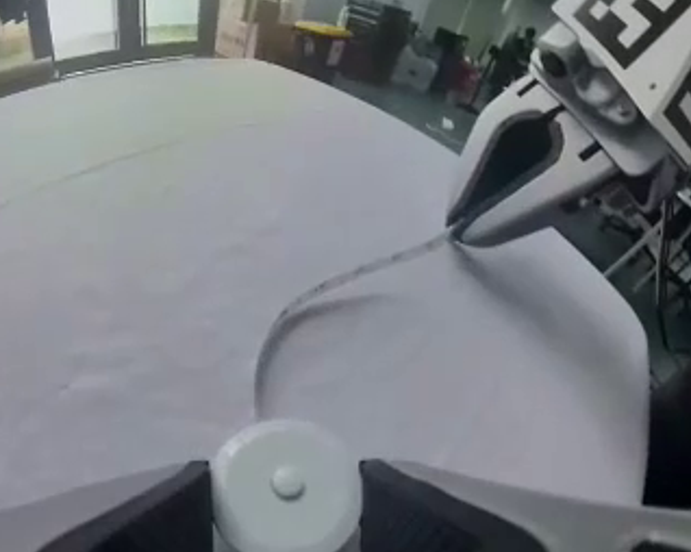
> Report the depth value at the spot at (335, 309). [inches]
6.9
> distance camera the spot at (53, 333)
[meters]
0.118
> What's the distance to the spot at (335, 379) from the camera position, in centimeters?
14.8
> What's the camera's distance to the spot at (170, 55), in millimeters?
2847
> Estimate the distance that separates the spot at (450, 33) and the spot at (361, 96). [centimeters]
358.4
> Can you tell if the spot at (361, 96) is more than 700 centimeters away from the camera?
No.
